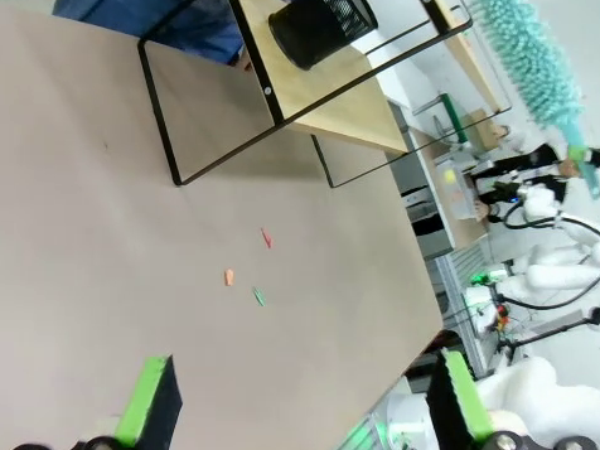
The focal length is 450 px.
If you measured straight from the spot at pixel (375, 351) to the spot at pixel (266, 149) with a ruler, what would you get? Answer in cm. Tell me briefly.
Straight line: 40.7 cm.

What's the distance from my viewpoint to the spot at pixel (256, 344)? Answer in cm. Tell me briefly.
Estimated at 54.1 cm.

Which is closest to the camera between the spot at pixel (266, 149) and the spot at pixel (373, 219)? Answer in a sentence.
The spot at pixel (266, 149) is closest.

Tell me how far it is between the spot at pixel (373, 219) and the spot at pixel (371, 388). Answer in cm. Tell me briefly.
Just about 43.4 cm.

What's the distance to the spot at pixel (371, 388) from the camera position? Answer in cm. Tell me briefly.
About 73.5 cm from the camera.

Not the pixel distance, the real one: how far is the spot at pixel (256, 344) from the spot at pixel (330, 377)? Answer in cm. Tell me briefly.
approx 16.7 cm

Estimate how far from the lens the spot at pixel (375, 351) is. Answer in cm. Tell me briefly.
About 79.8 cm from the camera.

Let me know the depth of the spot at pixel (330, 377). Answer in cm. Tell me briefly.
Looks like 64.8 cm.

